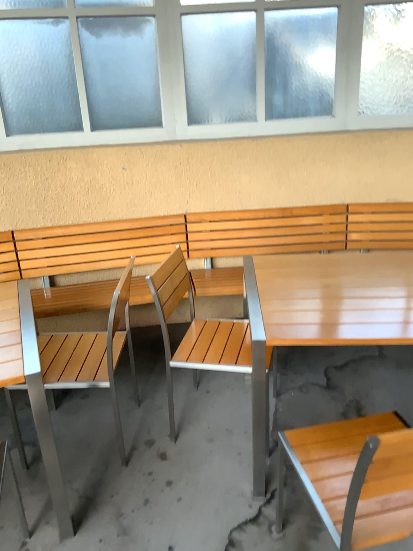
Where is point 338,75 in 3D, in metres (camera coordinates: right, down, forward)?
(0.85, -1.25, 2.94)

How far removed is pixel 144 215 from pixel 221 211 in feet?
1.70

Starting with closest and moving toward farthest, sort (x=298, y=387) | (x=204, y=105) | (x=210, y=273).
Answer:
(x=298, y=387)
(x=210, y=273)
(x=204, y=105)

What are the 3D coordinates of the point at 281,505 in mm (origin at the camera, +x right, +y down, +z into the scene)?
(300, 931, 1796)

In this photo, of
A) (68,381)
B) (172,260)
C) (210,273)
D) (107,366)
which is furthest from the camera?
(210,273)

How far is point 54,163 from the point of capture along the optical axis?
281cm

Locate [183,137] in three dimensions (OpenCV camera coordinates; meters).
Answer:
(-0.15, -0.85, 2.94)

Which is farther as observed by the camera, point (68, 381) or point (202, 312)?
point (202, 312)

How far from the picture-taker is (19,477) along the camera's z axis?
202 centimetres

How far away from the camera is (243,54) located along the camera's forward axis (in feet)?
9.58

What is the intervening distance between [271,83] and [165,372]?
6.48 ft

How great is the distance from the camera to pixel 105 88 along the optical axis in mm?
2896

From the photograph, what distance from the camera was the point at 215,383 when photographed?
262cm

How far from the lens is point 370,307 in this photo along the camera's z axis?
1.79 meters

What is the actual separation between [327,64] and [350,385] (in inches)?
79.5

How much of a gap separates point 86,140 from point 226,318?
4.84 ft

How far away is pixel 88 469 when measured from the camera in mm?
2027

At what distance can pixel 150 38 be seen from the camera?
2.85 m

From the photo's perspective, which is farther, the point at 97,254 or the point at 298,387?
the point at 97,254

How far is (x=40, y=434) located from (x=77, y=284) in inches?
50.3

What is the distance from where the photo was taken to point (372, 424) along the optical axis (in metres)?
1.60

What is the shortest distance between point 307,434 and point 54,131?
2365 mm

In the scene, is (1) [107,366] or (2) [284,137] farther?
(2) [284,137]
